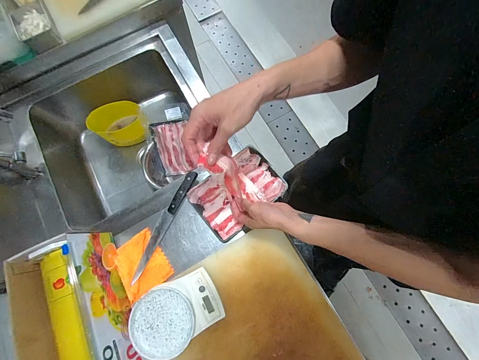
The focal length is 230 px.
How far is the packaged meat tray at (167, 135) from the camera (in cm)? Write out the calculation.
Edge pixels: (169, 104), (173, 177)
True size across the line of sight: about 28.5 cm
Size in the image = sqrt((173 - 169)^2 + (177 - 104)^2) = 73 px
Distance from the camera = focal length * true size / size in the image = 230 * 28.5 / 73 = 89.8 cm
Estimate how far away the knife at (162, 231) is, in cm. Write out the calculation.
Edge pixels: (194, 171), (131, 283)
True size across the line of sight: about 32.9 cm
Size in the image = sqrt((194 - 131)^2 + (283 - 171)^2) = 129 px
Distance from the camera = focal length * true size / size in the image = 230 * 32.9 / 129 = 58.7 cm
